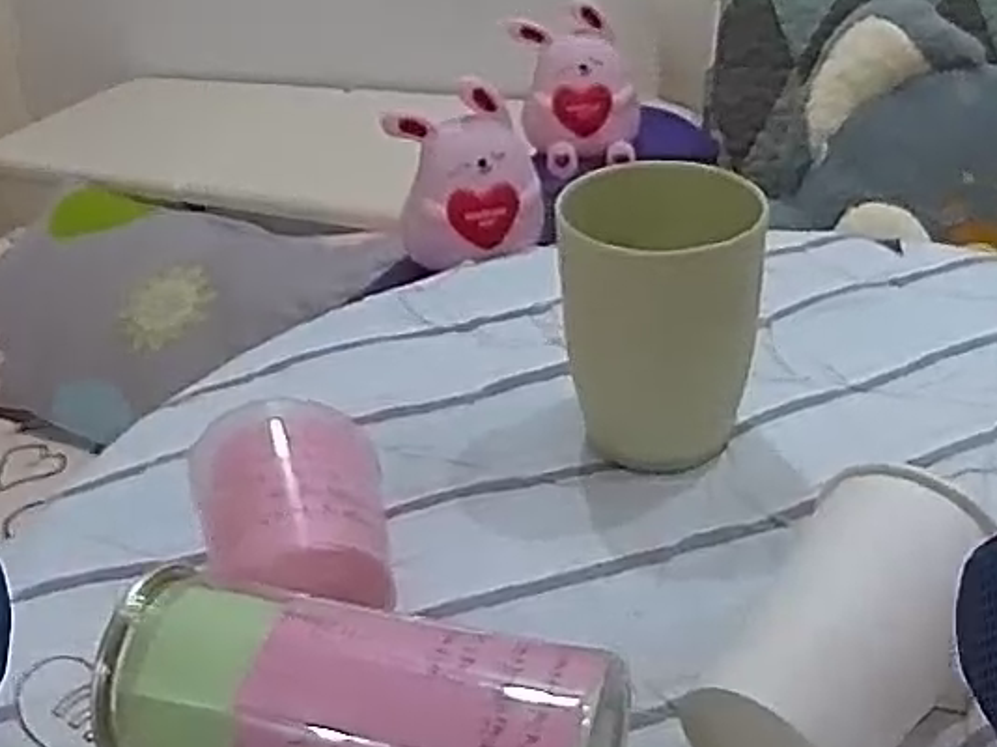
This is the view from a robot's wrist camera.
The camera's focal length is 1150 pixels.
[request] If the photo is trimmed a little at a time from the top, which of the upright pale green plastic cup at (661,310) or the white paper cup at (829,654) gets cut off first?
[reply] the upright pale green plastic cup
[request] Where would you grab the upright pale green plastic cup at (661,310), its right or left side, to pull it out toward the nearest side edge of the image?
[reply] right
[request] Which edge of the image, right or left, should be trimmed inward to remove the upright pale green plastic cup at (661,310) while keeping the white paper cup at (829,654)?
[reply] left
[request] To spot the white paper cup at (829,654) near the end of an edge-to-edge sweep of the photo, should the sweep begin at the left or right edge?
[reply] left
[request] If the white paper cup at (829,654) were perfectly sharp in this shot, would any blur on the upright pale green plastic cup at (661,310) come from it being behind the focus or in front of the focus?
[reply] behind the focus
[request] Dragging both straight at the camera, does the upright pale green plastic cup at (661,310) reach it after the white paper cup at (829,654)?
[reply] yes
